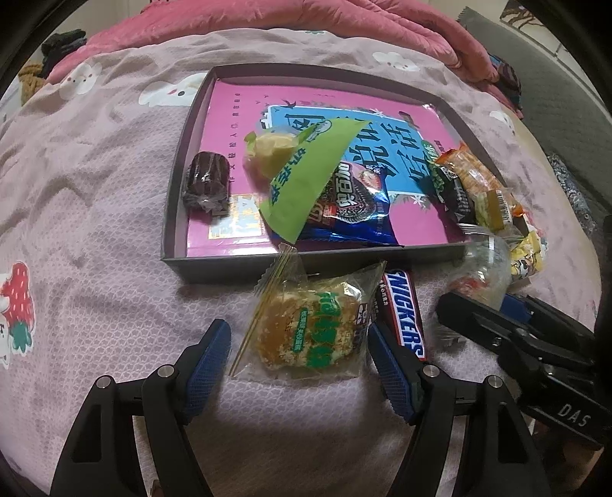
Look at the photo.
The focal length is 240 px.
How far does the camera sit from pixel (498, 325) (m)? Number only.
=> 0.079
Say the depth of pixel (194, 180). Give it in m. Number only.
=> 0.119
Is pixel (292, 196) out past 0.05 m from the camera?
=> Yes
